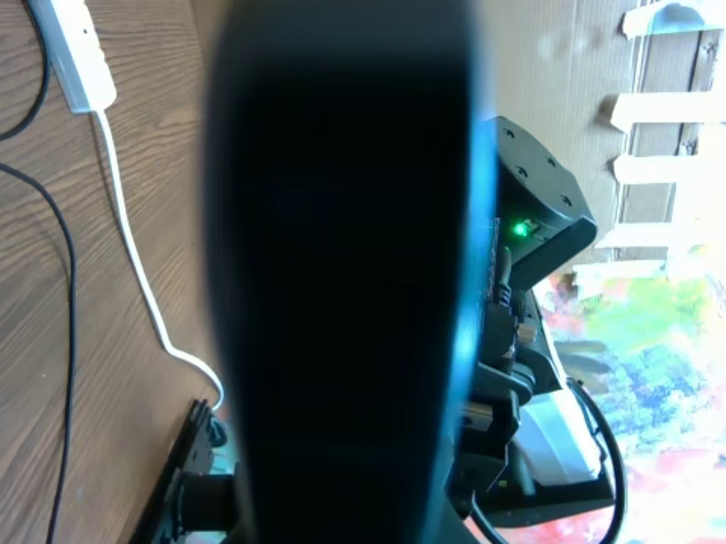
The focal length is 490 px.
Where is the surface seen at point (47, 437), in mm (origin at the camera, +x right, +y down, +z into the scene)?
(-268, 141, 398)

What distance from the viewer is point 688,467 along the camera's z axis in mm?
1324

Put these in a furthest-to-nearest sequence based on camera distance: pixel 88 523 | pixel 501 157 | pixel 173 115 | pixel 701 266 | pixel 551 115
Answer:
pixel 701 266, pixel 551 115, pixel 173 115, pixel 88 523, pixel 501 157

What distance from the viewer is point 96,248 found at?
0.488 metres

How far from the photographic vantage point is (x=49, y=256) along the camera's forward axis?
1.372 feet

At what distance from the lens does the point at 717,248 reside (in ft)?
3.432

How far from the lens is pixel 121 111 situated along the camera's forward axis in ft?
1.842

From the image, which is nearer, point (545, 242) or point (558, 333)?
point (545, 242)

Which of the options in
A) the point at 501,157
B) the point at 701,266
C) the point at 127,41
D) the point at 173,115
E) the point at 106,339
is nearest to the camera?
the point at 501,157

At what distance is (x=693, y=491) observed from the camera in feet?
4.488

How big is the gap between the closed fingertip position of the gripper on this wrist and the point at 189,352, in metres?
0.646

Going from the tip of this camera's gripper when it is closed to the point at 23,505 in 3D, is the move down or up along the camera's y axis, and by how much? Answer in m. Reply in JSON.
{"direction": "down", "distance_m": 0.149}

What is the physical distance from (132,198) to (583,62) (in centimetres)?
77.2

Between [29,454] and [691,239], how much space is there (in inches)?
45.79

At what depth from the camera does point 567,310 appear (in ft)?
3.665

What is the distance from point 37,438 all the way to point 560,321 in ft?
3.377

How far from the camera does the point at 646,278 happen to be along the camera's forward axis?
3.539 feet

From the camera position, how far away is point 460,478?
8.10 inches

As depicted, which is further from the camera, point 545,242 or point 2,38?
point 2,38

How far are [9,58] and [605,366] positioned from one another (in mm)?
1245

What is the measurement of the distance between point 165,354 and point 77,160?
0.867 feet

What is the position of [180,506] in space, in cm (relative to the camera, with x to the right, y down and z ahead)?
(-21.1, 27.2, 55.1)

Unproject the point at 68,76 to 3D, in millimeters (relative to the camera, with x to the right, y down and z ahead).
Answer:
(-281, -187, 448)

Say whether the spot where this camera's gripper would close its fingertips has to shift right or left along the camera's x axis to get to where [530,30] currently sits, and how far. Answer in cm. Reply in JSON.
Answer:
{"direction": "right", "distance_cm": 28.9}

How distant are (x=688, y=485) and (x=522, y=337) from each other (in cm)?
144.9

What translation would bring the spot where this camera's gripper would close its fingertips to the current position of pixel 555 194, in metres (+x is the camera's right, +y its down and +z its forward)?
(0.092, -0.068, 0.128)

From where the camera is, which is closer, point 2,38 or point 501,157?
point 501,157
